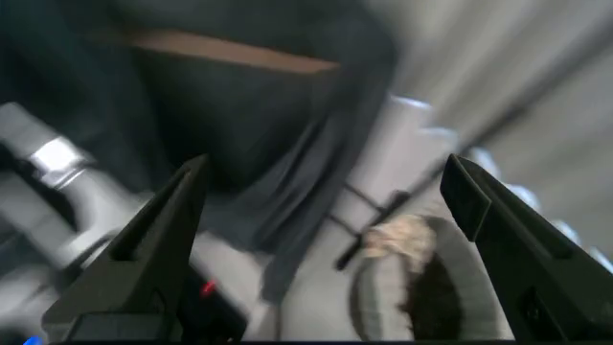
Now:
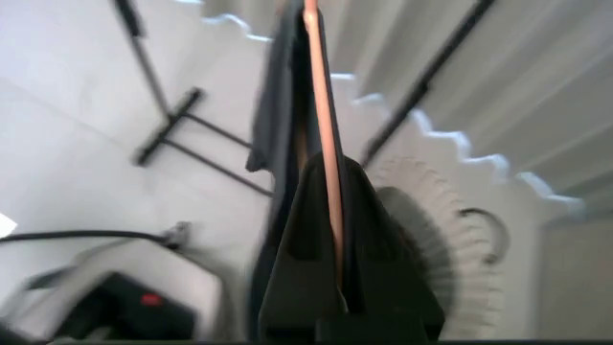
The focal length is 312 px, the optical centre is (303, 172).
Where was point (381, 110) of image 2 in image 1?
[448, 145]
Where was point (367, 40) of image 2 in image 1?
[450, 70]
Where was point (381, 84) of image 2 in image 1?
[454, 118]
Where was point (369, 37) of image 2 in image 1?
[453, 67]
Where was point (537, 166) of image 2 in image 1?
out of view
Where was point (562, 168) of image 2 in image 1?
out of view
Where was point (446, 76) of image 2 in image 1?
[530, 122]
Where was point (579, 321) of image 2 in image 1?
out of view
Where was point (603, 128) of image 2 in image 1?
out of view
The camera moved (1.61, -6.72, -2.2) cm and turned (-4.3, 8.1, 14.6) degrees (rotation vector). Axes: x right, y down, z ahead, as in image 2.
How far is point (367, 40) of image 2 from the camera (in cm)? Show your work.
In image 1: (450, 70)
Lens distortion: small
Corrected for the turn = (450, 70) rotated by (4.3, -8.1, -14.6) degrees = (371, 21)
Disparity in y = 21 - 40 = -19 px
Pixels from centre = 21 - 172 = -151 px
Depth = (focal length × move down - pixels from centre × move ahead) / disparity = (312 × (-6.72) - (-151) × (-2.2)) / (-19) = (-2096.64 - 332.2) / (-19) = -2428.84 / (-19) = 127.8 cm
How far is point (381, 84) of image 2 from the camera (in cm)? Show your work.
In image 1: (454, 118)
Lens distortion: small
Corrected for the turn = (454, 118) rotated by (4.3, -8.1, -14.6) degrees = (385, 67)
Disparity in y = 67 - 84 = -17 px
Pixels from centre = 67 - 172 = -105 px
Depth = (focal length × move down - pixels from centre × move ahead) / disparity = (312 × (-6.72) - (-105) × (-2.2)) / (-17) = (-2096.64 - 231) / (-17) = -2327.64 / (-17) = 136.9 cm
